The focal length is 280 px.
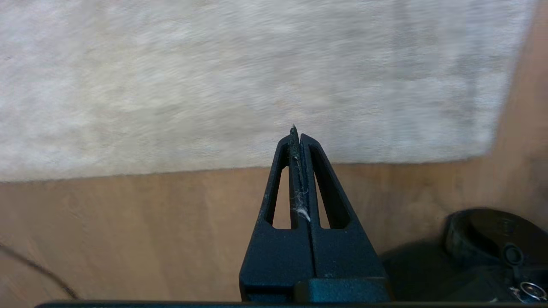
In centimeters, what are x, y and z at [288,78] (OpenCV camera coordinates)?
(1.9, -12.2, 41.6)

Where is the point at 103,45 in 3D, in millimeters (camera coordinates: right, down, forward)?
(-257, -170, 410)

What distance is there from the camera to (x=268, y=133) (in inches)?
17.85

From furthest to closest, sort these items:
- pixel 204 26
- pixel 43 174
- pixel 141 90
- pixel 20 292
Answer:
pixel 20 292, pixel 43 174, pixel 141 90, pixel 204 26

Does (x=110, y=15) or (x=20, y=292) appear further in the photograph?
(x=20, y=292)

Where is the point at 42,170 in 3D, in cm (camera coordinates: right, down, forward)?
(-43.3, 2.1, 51.0)

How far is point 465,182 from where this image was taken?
1.603ft

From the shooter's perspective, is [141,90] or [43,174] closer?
[141,90]

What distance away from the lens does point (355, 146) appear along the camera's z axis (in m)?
0.453

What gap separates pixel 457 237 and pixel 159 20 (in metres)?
0.585

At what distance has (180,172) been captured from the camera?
0.503 m

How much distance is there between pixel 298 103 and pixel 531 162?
16.04 inches

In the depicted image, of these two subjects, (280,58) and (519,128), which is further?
(519,128)

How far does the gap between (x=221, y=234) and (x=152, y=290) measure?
0.804 ft

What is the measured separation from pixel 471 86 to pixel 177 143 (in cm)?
46.3

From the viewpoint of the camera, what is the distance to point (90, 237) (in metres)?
0.581

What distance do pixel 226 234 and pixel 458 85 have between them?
0.473 meters

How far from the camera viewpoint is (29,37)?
0.409 m

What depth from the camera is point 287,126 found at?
447 mm

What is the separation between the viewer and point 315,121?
0.441m

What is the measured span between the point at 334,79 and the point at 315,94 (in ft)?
0.112

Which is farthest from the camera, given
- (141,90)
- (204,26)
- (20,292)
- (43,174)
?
(20,292)

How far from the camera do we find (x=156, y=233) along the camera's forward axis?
0.567m
